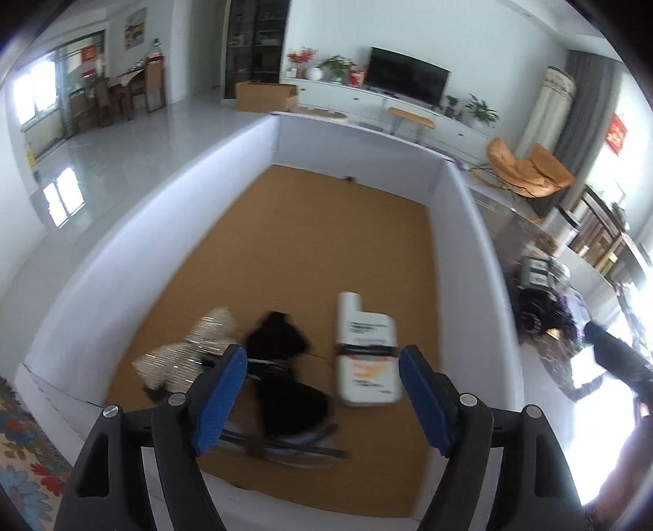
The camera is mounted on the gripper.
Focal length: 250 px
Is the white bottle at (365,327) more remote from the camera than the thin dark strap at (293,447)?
Yes

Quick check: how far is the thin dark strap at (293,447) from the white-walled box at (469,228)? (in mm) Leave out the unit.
261

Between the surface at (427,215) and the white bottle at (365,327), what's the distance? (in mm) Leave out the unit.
250

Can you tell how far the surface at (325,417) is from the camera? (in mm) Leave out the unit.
170

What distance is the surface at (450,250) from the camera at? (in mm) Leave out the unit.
266

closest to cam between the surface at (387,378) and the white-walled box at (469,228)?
surface at (387,378)

